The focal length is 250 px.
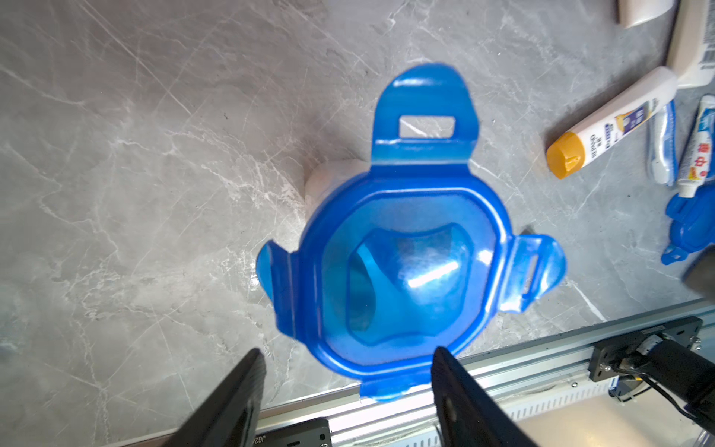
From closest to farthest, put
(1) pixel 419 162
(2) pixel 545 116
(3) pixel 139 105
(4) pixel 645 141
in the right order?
(1) pixel 419 162, (3) pixel 139 105, (2) pixel 545 116, (4) pixel 645 141

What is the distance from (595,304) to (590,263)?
72 millimetres

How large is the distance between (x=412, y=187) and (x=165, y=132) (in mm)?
198

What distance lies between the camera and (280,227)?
22.5 cm

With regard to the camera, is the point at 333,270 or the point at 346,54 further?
the point at 346,54

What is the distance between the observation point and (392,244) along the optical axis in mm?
82

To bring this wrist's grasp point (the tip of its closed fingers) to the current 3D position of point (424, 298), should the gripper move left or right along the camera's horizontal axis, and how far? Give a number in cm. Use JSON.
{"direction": "right", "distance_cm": 2.7}

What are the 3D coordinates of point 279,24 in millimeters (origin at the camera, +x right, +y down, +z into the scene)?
(-51, -132, 180)

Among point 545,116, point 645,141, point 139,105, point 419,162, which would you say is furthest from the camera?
point 645,141

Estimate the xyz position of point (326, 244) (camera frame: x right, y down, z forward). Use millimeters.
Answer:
(-7, 7, 77)

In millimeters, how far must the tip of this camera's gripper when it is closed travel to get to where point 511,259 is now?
72

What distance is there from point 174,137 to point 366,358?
0.20 meters

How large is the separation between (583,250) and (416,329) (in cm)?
34.3

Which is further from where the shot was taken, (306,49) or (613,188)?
(613,188)

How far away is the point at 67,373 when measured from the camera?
22.7 cm

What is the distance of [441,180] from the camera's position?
0.08 m

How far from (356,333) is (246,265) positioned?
0.17 m

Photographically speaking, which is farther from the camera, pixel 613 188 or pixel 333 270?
pixel 613 188

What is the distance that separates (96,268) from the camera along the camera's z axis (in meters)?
0.20

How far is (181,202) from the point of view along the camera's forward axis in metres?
0.20

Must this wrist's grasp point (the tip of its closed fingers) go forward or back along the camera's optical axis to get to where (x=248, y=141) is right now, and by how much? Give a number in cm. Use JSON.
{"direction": "forward", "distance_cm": 10.4}

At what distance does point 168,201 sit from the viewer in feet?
0.66

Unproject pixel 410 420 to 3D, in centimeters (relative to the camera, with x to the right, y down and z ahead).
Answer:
(8.4, 25.9, 34.5)

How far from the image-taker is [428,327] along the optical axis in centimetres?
9.7

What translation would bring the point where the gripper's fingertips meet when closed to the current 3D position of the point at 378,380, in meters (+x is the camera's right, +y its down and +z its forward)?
(0.011, 0.010, 0.006)

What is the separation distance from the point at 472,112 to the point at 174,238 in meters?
0.23

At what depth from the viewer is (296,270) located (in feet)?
0.27
